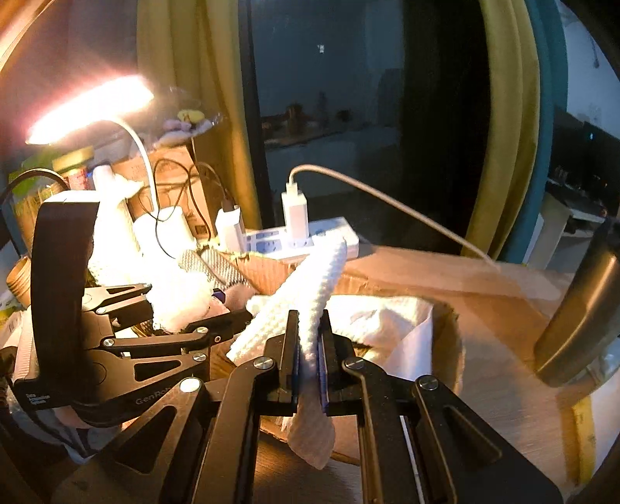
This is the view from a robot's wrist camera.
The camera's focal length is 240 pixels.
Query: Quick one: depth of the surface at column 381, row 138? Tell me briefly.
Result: The surface at column 381, row 138 lies at roughly 644 mm from the camera.
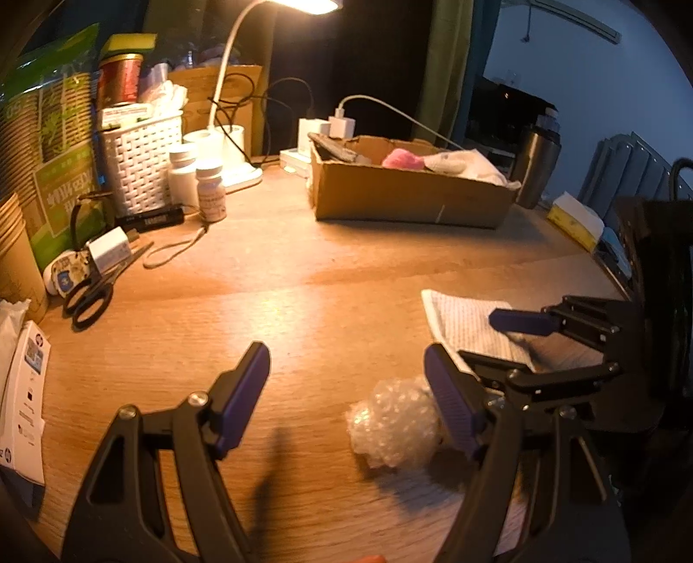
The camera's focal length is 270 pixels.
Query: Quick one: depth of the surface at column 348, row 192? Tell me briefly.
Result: The surface at column 348, row 192 lies at roughly 258 mm from the camera.
